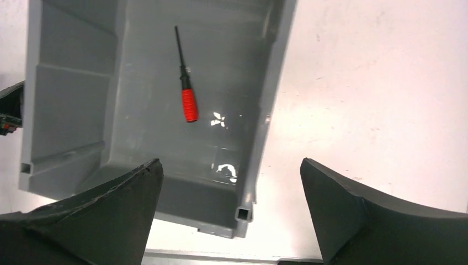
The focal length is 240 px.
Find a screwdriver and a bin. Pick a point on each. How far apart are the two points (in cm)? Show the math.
Screwdriver: at (189, 103), depth ~ 41.1 cm
Bin: at (104, 123), depth ~ 42.9 cm
Gap across the image ~ 16.1 cm
Depth gap = 42.9 - 41.1 = 1.8 cm
Total distance = sqrt(gap across the image**2 + depth gap**2) = sqrt(16.1**2 + 1.8**2) = 16.2 cm
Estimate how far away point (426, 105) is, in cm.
41.0
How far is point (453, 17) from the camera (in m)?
0.389
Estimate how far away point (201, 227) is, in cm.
37.6
